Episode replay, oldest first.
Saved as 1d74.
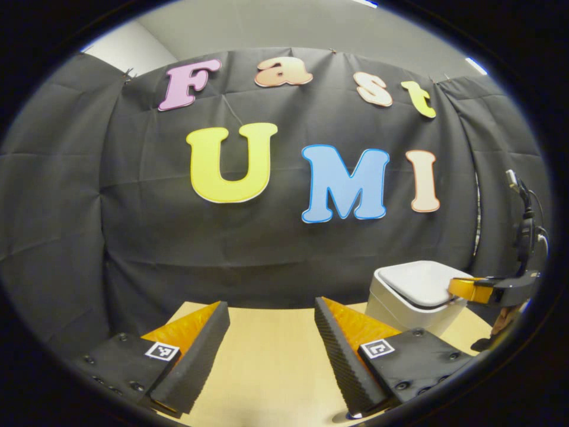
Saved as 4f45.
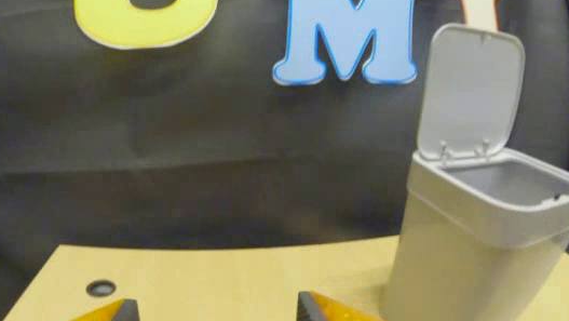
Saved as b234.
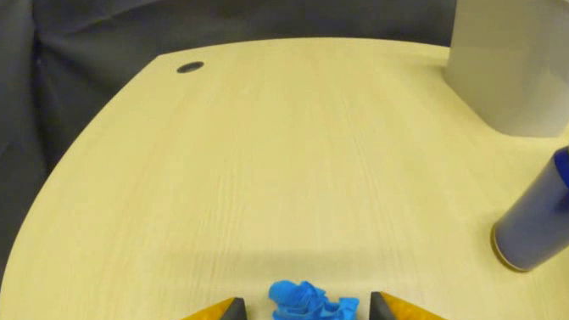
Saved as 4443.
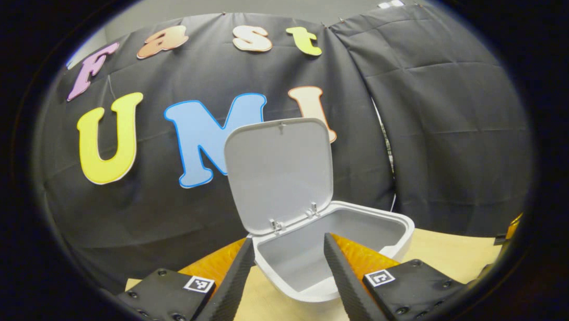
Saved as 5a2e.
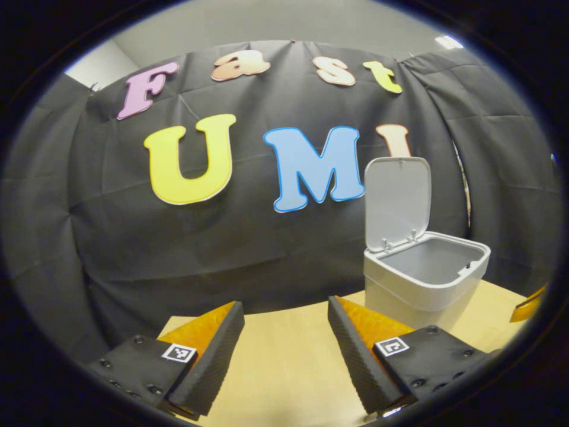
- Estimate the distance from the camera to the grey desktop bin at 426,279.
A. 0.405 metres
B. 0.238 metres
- A
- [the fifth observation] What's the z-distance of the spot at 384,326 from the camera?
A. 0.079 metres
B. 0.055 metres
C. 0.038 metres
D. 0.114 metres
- A
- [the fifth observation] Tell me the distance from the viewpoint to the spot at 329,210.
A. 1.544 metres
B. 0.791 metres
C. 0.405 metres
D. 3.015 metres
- B
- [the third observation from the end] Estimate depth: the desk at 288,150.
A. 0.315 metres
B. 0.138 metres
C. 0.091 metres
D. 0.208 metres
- A
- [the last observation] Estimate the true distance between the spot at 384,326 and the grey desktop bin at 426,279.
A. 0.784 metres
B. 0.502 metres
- B
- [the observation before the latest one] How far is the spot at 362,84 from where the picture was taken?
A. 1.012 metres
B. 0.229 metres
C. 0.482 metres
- A
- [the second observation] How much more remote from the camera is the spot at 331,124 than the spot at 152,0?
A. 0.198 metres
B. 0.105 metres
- A
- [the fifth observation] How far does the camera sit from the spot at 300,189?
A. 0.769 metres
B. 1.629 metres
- A
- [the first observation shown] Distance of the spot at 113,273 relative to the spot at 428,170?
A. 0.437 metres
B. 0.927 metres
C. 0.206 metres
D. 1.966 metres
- D
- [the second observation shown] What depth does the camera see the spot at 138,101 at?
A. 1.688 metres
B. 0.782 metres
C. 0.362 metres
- B
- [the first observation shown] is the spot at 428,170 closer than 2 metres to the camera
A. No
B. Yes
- B
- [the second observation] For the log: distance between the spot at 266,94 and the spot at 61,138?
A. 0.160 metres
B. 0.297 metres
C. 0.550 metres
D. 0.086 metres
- C
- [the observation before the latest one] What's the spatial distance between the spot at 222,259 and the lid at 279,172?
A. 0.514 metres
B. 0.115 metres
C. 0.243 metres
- C
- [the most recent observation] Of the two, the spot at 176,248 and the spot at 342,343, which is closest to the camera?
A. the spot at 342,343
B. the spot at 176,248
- A
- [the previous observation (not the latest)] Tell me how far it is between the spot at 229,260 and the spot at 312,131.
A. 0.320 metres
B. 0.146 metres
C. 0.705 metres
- A
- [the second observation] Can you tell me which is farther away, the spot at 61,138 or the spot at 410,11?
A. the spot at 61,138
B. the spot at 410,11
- B
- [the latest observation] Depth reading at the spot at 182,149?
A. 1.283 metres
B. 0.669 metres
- B
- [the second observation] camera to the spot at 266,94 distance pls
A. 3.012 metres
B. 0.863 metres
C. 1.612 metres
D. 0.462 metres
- B
